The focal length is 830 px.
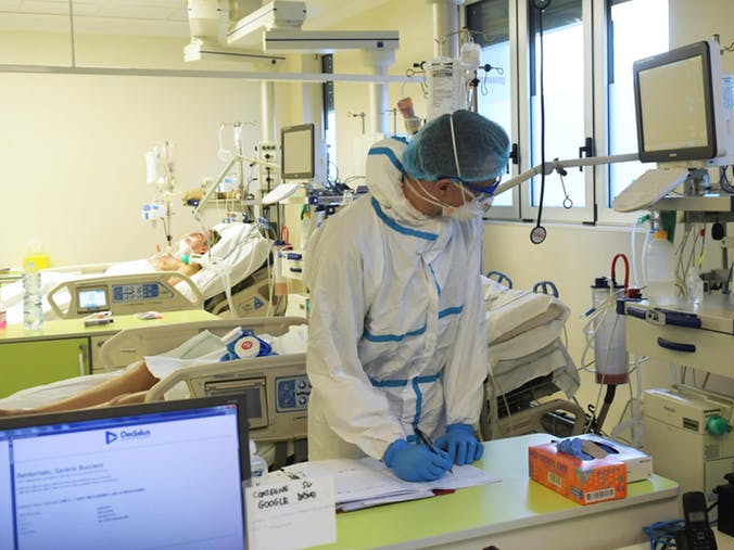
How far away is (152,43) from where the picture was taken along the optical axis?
25.9ft

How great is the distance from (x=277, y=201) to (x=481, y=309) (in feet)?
9.92

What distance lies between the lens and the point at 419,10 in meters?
5.61

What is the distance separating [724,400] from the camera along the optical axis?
1958mm

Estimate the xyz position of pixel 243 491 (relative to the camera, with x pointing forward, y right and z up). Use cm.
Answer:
(113, -17, -30)

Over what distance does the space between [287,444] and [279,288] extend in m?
2.61

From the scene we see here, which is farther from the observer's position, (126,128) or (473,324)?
(126,128)

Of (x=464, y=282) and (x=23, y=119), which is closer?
(x=464, y=282)

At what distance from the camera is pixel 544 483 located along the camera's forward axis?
5.59 feet

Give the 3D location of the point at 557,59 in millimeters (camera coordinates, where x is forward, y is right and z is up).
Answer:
(4511, 1040, 1179)

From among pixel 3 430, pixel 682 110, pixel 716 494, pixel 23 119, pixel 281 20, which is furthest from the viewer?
pixel 23 119

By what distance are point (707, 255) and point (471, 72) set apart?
1.19 meters

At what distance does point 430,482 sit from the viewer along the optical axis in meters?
1.70

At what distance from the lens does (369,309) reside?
1.92m

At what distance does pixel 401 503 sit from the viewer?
162 cm

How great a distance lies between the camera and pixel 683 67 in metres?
2.07

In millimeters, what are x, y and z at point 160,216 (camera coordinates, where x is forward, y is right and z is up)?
(5867, -1463, 415)

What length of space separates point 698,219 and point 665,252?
0.60 ft

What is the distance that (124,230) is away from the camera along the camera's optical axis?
7780 mm

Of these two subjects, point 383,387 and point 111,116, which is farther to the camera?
point 111,116

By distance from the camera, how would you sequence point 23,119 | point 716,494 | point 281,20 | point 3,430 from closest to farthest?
point 3,430, point 716,494, point 281,20, point 23,119

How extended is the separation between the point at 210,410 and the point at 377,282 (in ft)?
2.72

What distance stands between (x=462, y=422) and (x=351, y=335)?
0.36 metres
